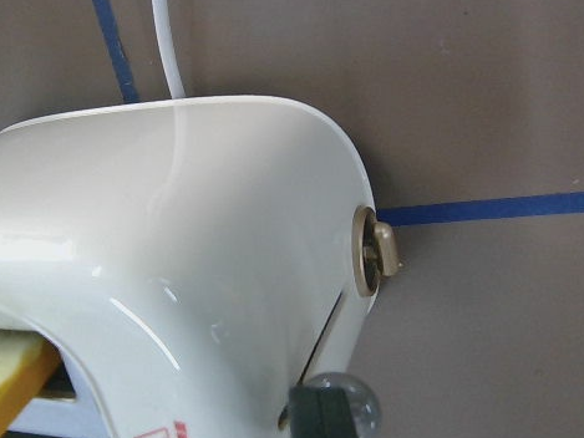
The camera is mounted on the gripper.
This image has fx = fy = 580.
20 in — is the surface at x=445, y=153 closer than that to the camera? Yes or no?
yes
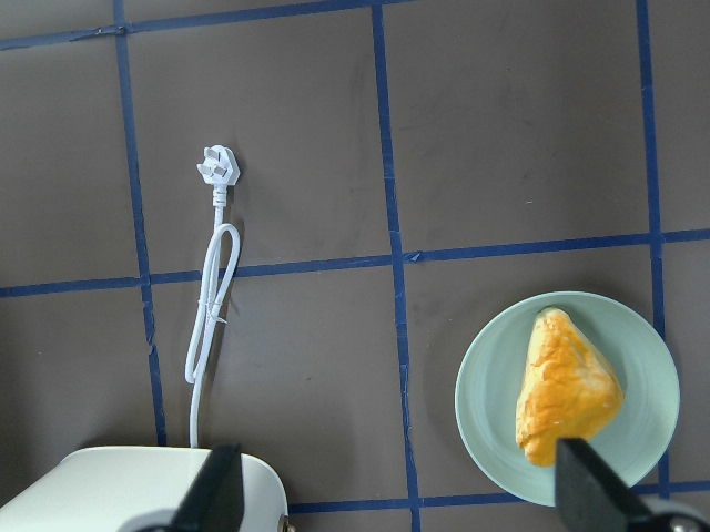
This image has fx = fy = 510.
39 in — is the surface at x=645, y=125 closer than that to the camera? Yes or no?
yes
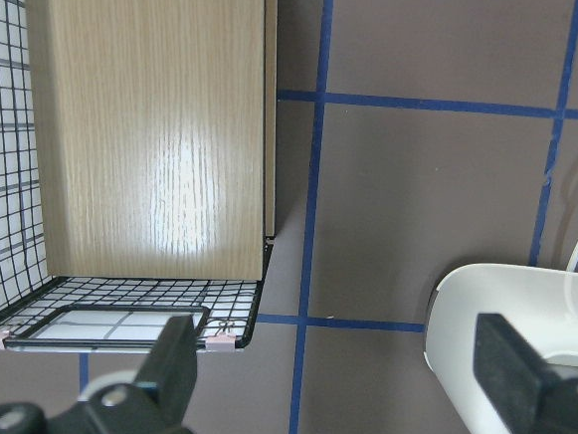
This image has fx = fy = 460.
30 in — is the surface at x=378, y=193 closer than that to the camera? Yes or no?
yes
